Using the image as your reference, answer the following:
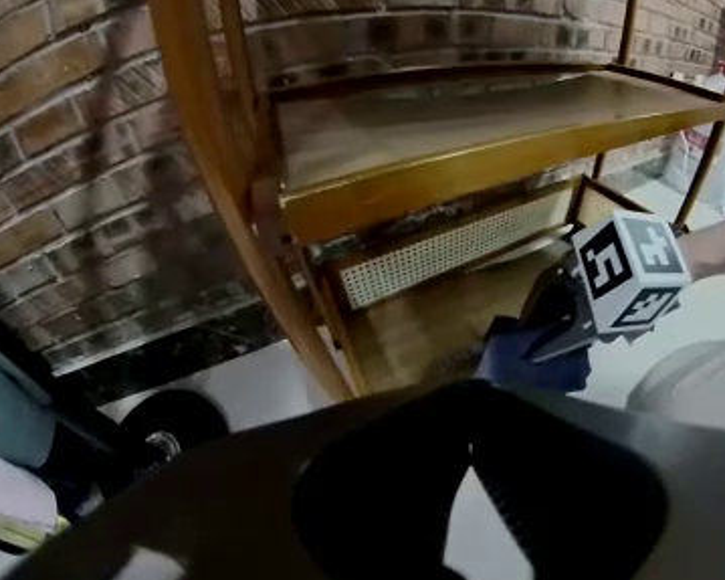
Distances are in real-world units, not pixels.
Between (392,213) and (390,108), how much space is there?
202mm

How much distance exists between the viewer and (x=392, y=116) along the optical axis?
24.7 centimetres

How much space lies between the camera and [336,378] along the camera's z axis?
258 millimetres

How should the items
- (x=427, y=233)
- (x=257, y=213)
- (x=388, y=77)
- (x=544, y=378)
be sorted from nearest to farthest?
(x=257, y=213)
(x=544, y=378)
(x=388, y=77)
(x=427, y=233)

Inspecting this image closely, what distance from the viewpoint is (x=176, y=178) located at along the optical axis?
418 mm

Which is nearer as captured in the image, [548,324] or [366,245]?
[548,324]

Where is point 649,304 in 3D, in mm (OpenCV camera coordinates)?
(212, 21, 168)

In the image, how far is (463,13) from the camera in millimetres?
338

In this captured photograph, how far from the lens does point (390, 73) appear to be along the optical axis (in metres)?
0.34

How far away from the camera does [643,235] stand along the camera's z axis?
0.16 metres

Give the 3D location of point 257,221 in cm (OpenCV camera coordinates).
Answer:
(-4.4, -2.7, 12.8)

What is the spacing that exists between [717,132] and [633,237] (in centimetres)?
46.4

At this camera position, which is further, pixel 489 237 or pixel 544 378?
pixel 489 237

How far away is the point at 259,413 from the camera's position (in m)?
0.58

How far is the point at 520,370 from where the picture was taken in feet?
1.00

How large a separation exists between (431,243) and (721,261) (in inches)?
17.91

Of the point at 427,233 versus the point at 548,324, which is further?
the point at 427,233

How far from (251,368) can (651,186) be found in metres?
1.39

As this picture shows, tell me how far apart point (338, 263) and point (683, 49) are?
48.15 inches

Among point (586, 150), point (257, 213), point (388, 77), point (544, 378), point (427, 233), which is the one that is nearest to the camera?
point (257, 213)

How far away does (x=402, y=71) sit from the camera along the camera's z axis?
1.100 feet

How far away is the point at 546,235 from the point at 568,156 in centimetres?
61.6

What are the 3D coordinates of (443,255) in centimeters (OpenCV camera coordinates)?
(15.8, -6.7, 59.1)
